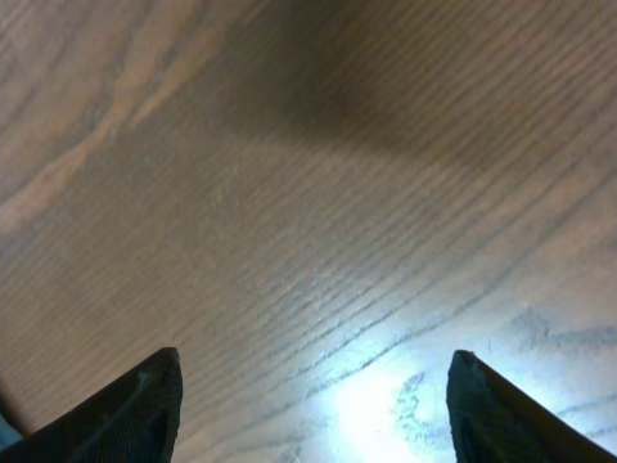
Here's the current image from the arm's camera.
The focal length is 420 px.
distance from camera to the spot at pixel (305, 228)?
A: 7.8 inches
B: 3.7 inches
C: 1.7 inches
A: 7.8 inches

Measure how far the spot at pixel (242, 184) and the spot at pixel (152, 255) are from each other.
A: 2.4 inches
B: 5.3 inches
A: 2.4 inches

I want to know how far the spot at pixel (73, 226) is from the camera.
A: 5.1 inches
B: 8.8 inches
B: 8.8 inches

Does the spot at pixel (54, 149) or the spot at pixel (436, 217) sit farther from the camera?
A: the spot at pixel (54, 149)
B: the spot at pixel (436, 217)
A: the spot at pixel (54, 149)

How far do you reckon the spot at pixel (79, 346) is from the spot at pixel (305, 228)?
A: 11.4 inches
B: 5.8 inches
B: 5.8 inches

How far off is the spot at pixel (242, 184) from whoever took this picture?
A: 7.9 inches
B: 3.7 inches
A: 7.9 inches

